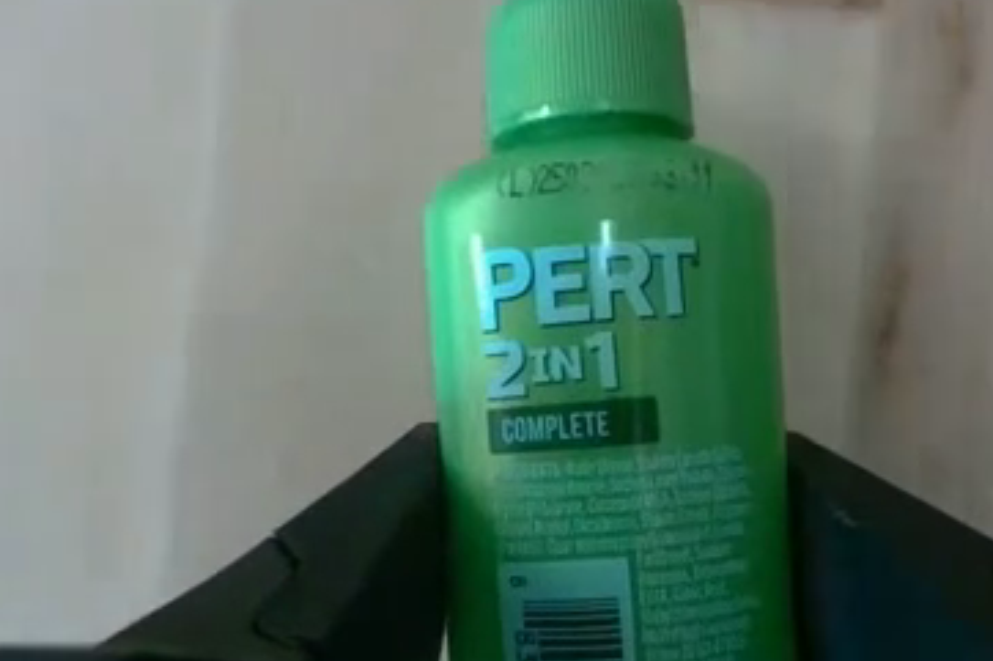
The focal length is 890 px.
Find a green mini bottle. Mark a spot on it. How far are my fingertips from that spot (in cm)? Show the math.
Where the fingertips would meet: pixel (612, 486), depth ≈ 11.0 cm
Green mini bottle: pixel (596, 404), depth ≈ 8.2 cm
Ahead = object depth - fingertip depth = 8.2 - 11.0 = -2.8 cm
Right of the fingertips ≈ -0.4 cm
Down from the fingertips ≈ -1.2 cm
Straight-line distance = sqrt(ahead^2 + right^2 + down^2) = sqrt((-2.8)^2 + (-0.4)^2 + (-1.2)^2) = 3.1 cm
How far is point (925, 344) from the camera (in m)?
0.113
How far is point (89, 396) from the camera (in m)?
0.118
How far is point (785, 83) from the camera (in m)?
0.116
